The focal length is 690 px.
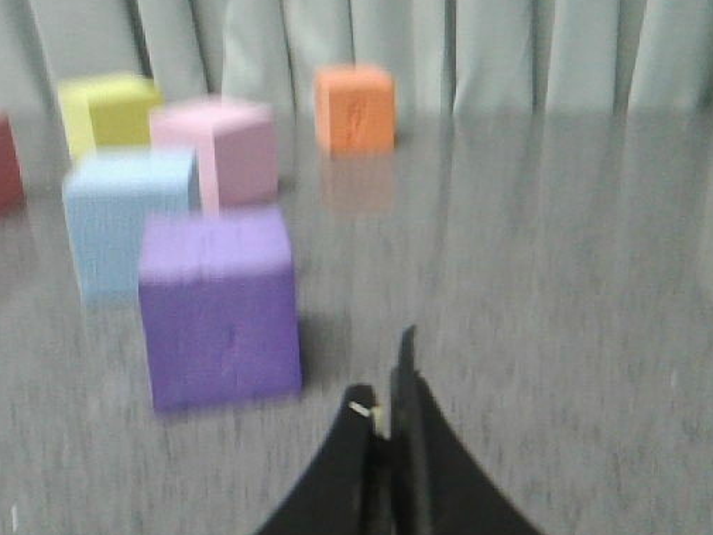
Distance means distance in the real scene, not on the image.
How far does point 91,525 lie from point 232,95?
594mm

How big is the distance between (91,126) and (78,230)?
0.717 ft

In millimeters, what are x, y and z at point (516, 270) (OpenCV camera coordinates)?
(91, 2, 394)

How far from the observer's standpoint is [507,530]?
0.238 ft

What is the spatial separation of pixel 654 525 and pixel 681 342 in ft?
0.396

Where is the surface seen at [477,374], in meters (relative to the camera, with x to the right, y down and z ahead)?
(0.053, 0.046, 0.301)

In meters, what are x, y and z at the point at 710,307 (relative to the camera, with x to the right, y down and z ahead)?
(0.179, 0.020, 0.350)

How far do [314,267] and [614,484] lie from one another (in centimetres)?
21.1

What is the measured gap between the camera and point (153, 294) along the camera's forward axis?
0.855 feet

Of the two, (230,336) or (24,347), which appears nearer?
(230,336)

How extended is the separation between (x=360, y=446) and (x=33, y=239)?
1.365ft

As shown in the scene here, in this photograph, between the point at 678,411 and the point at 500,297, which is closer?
the point at 678,411

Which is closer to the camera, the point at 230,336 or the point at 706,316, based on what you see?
the point at 230,336

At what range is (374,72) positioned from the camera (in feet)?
2.044

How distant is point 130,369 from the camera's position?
1.029 ft

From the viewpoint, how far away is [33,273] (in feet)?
1.332

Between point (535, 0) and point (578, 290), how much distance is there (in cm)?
44.5

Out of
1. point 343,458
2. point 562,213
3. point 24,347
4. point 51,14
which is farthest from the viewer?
point 51,14

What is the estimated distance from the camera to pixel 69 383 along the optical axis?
0.998 ft

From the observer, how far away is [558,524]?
0.738 ft

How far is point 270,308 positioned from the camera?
273mm

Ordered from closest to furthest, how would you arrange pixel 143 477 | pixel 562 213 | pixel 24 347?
pixel 143 477
pixel 24 347
pixel 562 213

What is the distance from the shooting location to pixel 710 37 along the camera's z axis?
0.711 m
